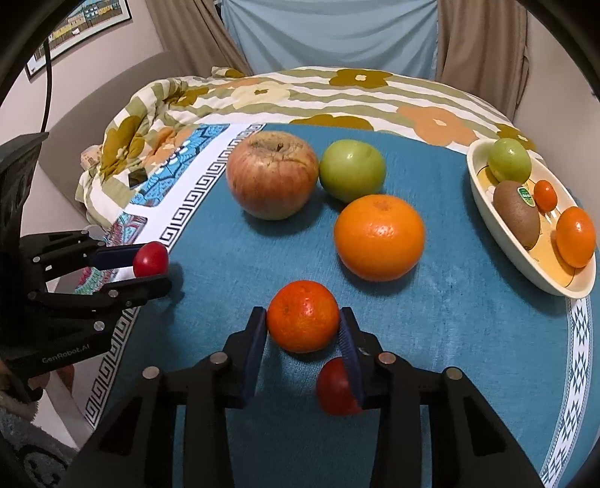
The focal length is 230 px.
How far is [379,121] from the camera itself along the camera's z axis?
564mm

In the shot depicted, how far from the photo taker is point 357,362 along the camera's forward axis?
7.7 centimetres

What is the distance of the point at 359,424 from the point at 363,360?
0.066 meters

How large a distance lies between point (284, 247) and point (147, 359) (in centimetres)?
14.5

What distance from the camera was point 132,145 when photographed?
658 mm

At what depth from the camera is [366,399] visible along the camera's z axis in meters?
0.062

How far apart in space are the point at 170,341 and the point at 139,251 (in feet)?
0.235

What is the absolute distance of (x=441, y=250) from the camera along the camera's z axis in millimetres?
153

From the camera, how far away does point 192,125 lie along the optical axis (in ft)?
2.508

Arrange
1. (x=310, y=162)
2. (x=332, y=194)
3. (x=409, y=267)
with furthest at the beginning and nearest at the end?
(x=332, y=194)
(x=310, y=162)
(x=409, y=267)

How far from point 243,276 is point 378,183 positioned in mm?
123

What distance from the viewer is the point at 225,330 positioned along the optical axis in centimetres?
14.7

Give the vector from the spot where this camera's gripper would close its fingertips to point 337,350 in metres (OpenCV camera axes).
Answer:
(0.022, 0.020, 0.002)

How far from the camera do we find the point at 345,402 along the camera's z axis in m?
0.095

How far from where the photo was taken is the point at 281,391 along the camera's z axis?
0.401ft

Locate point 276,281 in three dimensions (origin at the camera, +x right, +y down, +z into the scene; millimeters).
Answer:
(-16, 17, 161)

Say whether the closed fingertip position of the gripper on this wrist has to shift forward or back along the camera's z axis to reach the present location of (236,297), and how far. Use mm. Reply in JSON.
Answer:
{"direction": "forward", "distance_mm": 30}

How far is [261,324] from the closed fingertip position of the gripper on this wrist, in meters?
0.032

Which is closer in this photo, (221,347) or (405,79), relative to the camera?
(221,347)

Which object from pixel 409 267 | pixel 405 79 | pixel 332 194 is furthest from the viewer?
pixel 405 79

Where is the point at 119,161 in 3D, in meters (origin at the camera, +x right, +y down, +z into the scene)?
(-0.742, -0.390, 0.662)

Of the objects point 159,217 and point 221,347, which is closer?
point 221,347

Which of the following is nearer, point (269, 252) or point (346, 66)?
point (269, 252)

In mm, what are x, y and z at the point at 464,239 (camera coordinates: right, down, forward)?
(135, -15, 154)

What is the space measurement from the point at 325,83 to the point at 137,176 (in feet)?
2.775

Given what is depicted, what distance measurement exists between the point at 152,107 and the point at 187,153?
0.770 meters

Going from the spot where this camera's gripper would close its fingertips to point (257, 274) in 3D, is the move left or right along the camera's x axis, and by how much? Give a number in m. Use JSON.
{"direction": "left", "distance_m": 0.032}
